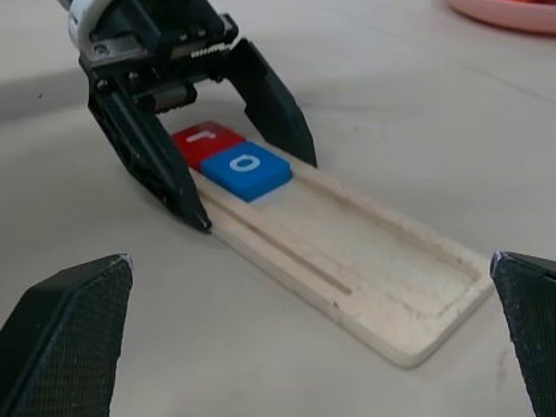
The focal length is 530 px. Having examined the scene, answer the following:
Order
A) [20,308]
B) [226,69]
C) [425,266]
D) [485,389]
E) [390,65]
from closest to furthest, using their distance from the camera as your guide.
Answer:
1. [20,308]
2. [485,389]
3. [425,266]
4. [226,69]
5. [390,65]

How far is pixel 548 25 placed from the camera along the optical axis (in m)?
0.40

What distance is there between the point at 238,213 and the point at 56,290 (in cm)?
14.3

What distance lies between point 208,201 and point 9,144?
125 millimetres

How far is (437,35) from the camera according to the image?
399mm

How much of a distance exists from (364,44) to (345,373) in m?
0.29

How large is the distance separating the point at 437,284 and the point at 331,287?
3.8 centimetres

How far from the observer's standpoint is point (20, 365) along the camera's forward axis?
61 mm

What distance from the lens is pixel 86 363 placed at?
76mm

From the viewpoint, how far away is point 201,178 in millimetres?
238

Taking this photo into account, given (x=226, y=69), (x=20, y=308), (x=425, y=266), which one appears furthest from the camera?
(x=226, y=69)

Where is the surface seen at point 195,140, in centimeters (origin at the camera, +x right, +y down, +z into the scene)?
(-4.1, -3.4, 25.8)

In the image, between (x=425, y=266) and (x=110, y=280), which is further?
(x=425, y=266)

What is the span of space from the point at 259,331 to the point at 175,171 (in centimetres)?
7.6

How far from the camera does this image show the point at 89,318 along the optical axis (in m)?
0.08

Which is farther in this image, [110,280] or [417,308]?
[417,308]

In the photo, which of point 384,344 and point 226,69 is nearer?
point 384,344

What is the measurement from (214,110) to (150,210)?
0.10m

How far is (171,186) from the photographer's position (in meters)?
0.21

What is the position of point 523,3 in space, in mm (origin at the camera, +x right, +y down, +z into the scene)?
(183, -153, 396)

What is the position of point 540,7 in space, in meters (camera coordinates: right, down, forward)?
(0.193, -0.148, 0.390)

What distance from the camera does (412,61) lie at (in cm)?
35.8

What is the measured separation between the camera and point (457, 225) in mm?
215
